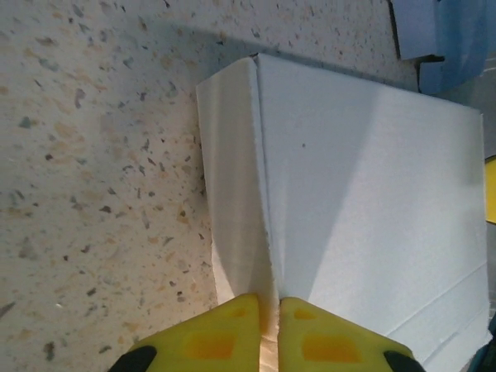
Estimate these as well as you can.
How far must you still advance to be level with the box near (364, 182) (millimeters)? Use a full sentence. Moving straight along its axis, the tool tip reaches the level of the box near (364, 182) after 42 millimeters.
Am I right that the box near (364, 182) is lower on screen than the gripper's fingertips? No.
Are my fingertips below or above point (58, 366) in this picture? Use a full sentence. The fingertips appear above point (58, 366) in the picture.
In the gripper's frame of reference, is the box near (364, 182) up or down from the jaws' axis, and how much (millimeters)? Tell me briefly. The gripper should go 24 millimeters up.
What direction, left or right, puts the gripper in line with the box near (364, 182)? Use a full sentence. With the gripper as reference, the box near (364, 182) sits to the right.
